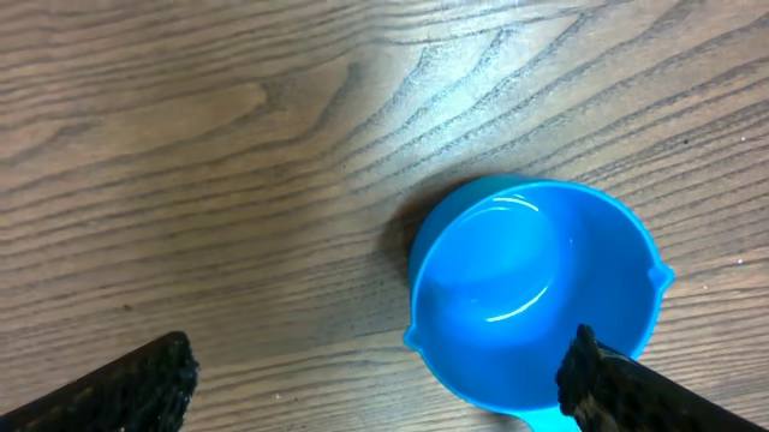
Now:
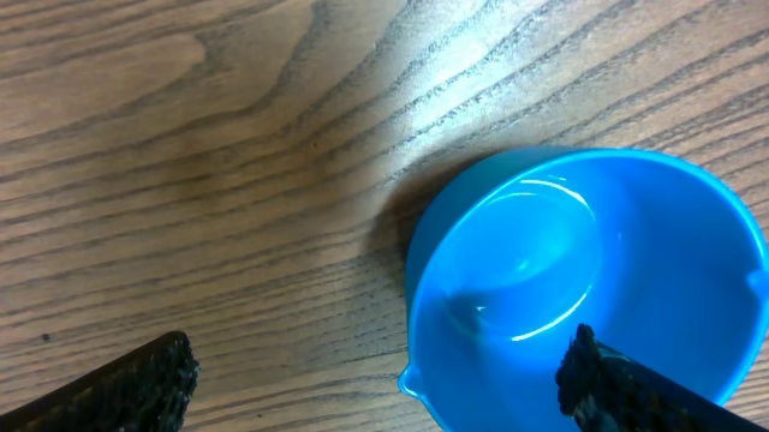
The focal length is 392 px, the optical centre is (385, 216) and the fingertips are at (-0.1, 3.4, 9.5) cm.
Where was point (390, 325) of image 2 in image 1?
[395, 307]
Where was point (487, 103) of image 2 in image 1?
[473, 140]
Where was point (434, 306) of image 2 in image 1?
[430, 293]
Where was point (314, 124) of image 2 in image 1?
[344, 151]
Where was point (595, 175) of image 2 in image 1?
[549, 199]
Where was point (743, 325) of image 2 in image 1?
[645, 303]
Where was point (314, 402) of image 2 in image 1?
[332, 367]
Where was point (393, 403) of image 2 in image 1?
[394, 371]
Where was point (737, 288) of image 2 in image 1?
[641, 280]
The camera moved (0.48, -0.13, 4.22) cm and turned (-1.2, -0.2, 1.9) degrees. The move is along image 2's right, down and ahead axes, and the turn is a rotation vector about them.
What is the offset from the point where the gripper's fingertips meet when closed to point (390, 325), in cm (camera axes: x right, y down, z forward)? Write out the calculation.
Match in image 1: (395, 307)
Lens distortion: small
With the camera's turn undone = (395, 307) rotated by (1.2, 0.2, -1.9) degrees = (399, 298)
Shift in y = 298 - 325 = -27 px
Pixels from centre = 298 - 216 = 82 px
Depth = (focal length × move down - pixels from centre × move ahead) / shift = (392 × (-0.13) - 82 × 4.22) / (-27) = (-50.96 - 346.04) / (-27) = -397 / (-27) = 14.7 cm
Right of the camera = (x - centre x) × depth / focal length = (390 - 385) × 14.7 / 392 = 0.2 cm
Down from the camera = (y - centre y) × depth / focal length = (325 - 216) × 14.7 / 392 = 4.1 cm
Offset = (right, down, depth) - fingertips = (0.2, 4.1, 14.7) - (-0.1, 3.4, 9.5) = (0.3, 0.7, 5.2) cm
Between the fingers? no
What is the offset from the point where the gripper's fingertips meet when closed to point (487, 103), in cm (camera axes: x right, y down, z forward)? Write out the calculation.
Match in image 1: (473, 140)
Lens distortion: small
With the camera's turn undone = (473, 140) rotated by (1.2, 0.2, -1.9) degrees = (472, 128)
Shift in y = 128 - 103 = 25 px
Pixels from centre = 128 - 216 = -88 px
Depth = (focal length × move down - pixels from centre × move ahead) / shift = (392 × (-0.13) - (-88) × 4.22) / 25 = (-50.96 - (-371.36)) / 25 = 320.4 / 25 = 12.8 cm
Right of the camera = (x - centre x) × depth / focal length = (487 - 385) × 12.8 / 392 = 3.3 cm
Down from the camera = (y - centre y) × depth / focal length = (103 - 216) × 12.8 / 392 = -3.7 cm
Offset = (right, down, depth) - fingertips = (3.3, -3.7, 12.8) - (-0.1, 3.4, 9.5) = (3.4, -7.1, 3.3) cm
Between the fingers? no
